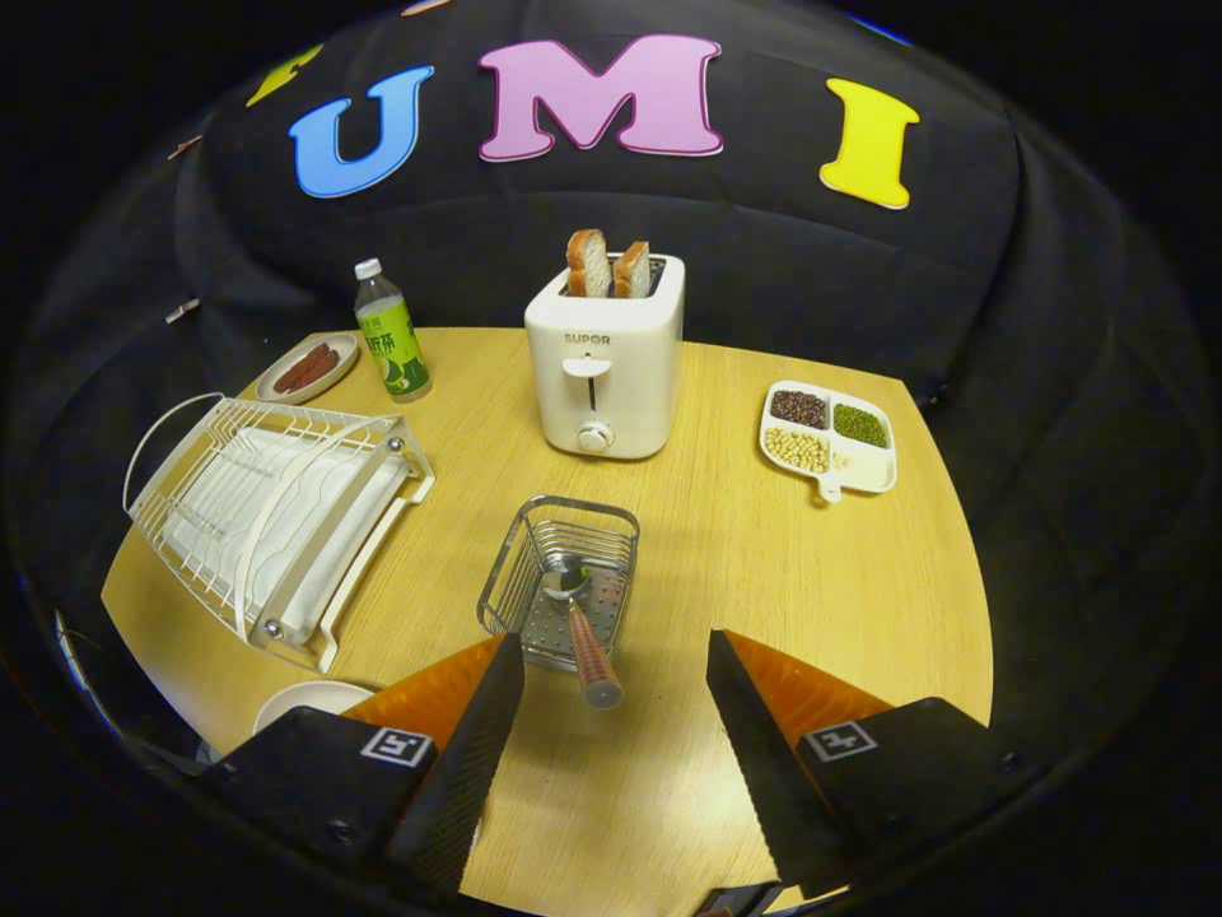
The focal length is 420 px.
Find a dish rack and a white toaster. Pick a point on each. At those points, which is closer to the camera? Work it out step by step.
Dish rack: at (267, 507), depth ≈ 33.1 cm
White toaster: at (606, 339), depth ≈ 29.1 cm
Comparison: 29.1 < 33.1
Closer: white toaster
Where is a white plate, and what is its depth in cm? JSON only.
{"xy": [340, 339], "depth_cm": 58.0}
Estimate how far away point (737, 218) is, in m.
0.48
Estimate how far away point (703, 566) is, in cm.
30.7
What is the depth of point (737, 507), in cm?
34.6
